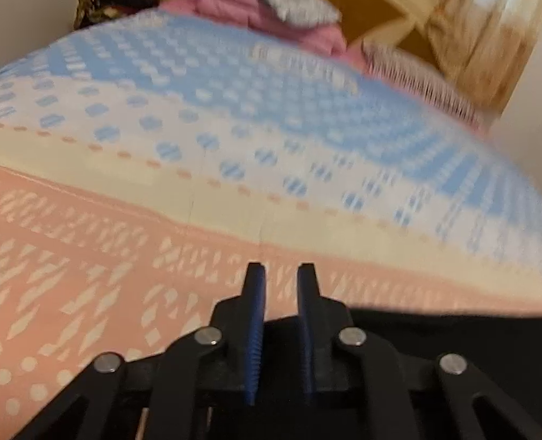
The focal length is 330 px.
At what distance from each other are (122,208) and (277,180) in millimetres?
177

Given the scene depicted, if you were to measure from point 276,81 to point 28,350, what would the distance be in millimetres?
654

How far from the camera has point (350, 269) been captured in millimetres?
302

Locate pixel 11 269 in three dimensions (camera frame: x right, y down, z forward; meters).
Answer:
(-0.173, 0.037, 0.170)

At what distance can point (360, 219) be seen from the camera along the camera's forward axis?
1.203ft

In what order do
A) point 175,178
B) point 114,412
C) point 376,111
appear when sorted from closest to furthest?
1. point 114,412
2. point 175,178
3. point 376,111

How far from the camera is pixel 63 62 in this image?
1.352 feet

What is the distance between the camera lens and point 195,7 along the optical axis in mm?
1035

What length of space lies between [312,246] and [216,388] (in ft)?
0.806

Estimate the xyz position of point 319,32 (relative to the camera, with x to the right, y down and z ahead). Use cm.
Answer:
(18.1, -70.3, 109.6)

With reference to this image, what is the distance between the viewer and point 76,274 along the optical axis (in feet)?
0.632

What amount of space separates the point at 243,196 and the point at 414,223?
229 mm

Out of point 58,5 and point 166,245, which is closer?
point 166,245

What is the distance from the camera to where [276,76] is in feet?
2.251

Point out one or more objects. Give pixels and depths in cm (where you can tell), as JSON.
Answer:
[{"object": "black pants", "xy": [505, 339]}, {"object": "bedspread", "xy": [21, 253], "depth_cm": 18.2}]

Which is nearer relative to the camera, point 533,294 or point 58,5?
point 533,294

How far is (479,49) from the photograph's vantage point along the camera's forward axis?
1413mm

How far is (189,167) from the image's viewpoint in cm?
32.9
